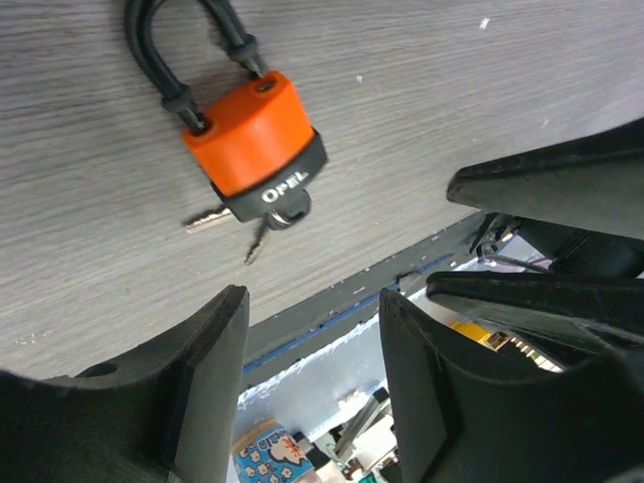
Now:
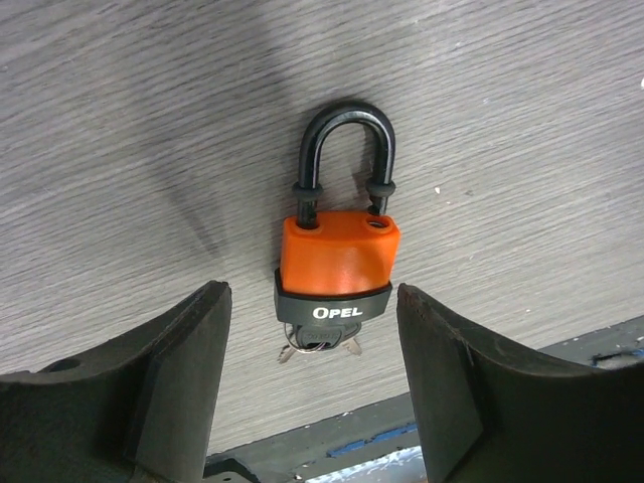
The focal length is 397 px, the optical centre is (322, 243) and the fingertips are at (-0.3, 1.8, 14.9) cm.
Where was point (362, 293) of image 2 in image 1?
[294, 156]
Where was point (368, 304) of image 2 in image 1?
[306, 162]
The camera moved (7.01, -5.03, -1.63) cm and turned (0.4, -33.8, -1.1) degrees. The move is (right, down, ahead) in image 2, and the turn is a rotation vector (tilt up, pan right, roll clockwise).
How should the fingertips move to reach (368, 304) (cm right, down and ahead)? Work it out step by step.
Same point in image 1: (306, 162)
Lens distortion: small
With the camera's turn undone = (306, 162) rotated by (-0.4, 33.8, 1.1) degrees = (567, 153)
Shift in x = 567 - 368 = 199 px
Pixels from centre = 567 - 322 = 245 px
Depth = (focal length * move right - pixels from centre * move ahead) / shift = (397 * 7.01 - 245 * (-1.63)) / 199 = (2782.97 - (-399.35)) / 199 = 3182.32 / 199 = 16.0 cm
Right of the camera = (x - centre x) * depth / focal length = (368 - 322) * 16.0 / 397 = 1.9 cm
Down from the camera = (y - centre y) * depth / focal length = (304 - 243) * 16.0 / 397 = 2.5 cm
From the fingertips = (right, down, depth) - fingertips = (1.9, 2.5, 16.0) - (-0.3, 1.8, 14.9) = (2.2, 0.7, 1.1) cm
Is that point where the fingertips would close? maybe
